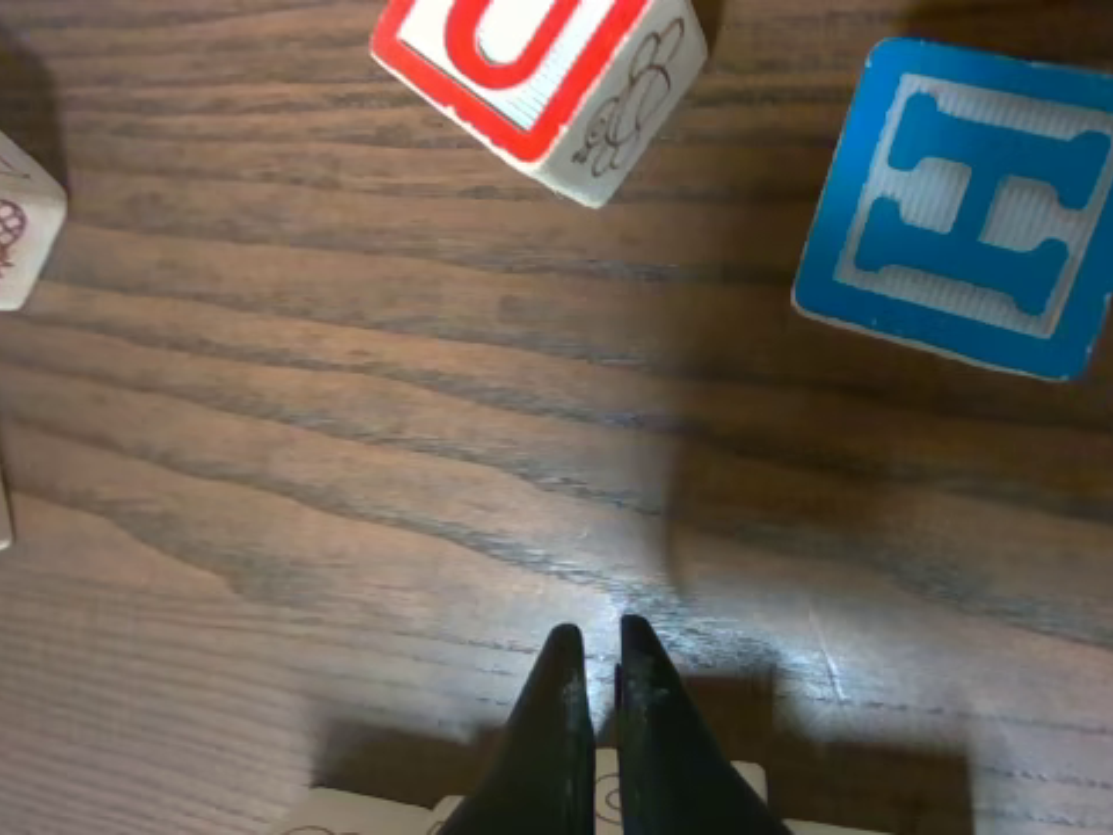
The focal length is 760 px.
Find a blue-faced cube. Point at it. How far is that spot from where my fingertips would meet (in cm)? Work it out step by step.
Where the fingertips would meet: pixel (577, 690), depth ≈ 9.5 cm
Blue-faced cube: pixel (1000, 154), depth ≈ 7.7 cm
Ahead = object depth - fingertip depth = 7.7 - 9.5 = -1.8 cm
Right of the fingertips ≈ 4.4 cm
Down from the fingertips ≈ -6.2 cm
Straight-line distance = sqrt(ahead^2 + right^2 + down^2) = sqrt((-1.8)^2 + 4.4^2 + (-6.2)^2) = 7.8 cm
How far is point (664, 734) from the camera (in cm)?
6.6
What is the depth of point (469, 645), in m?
0.14
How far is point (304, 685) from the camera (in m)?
0.15
